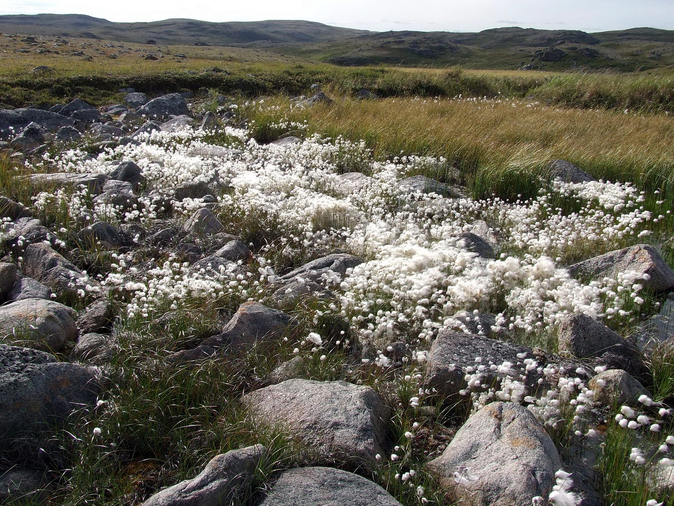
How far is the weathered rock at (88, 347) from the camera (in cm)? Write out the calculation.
Opposite edges: (71, 351), (112, 351)
Actual span ≈ 34.6 cm
Apparent span = 112 - 71 = 41 px
Focal length ≈ 490 px
Distance from the camera = focal length * actual span / apparent span = 490 * 34.6 / 41 = 413.5 cm
